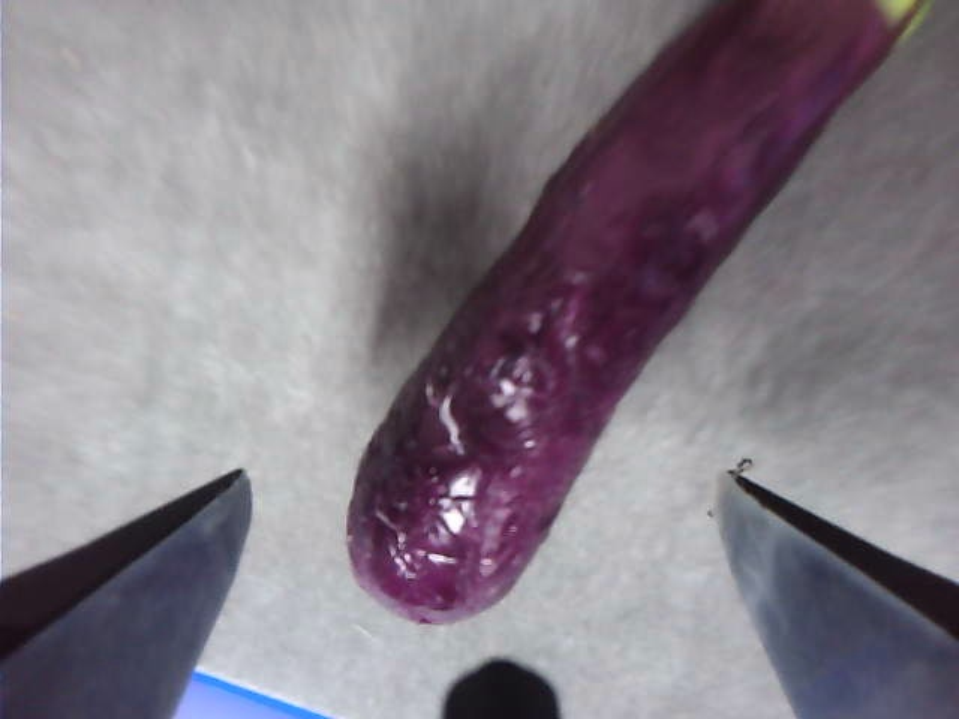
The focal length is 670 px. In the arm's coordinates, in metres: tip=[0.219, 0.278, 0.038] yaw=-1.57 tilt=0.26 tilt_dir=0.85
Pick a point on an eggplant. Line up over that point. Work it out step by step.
Eggplant: pixel (474, 457)
Where the gripper would land: (490, 487)
Error right in the image ≈ 0.000 m
Error up in the image ≈ 0.012 m
Image right, in the arm's axes = (cos(yaw), sin(yaw)) = (cos(-1.57), sin(-1.57)) = (0.001, -1.000)
Image up, in the arm's axes = (-sin(yaw), cos(yaw)) = (1.000, 0.001)
Move = error right · image right + error up · image up = 0.000 · (0.001, -1.000) + 0.012 · (1.000, 0.001) = (0.012, 0.000) m
Target = tip + move = (0.219, 0.278) + (0.012, 0.000) = (0.231, 0.278) m
Length of the move = √(0.012² + 0.000²) = 0.012 m
Lined up before moving (within 0.02 m)? 0.012 < 0.02, so yes
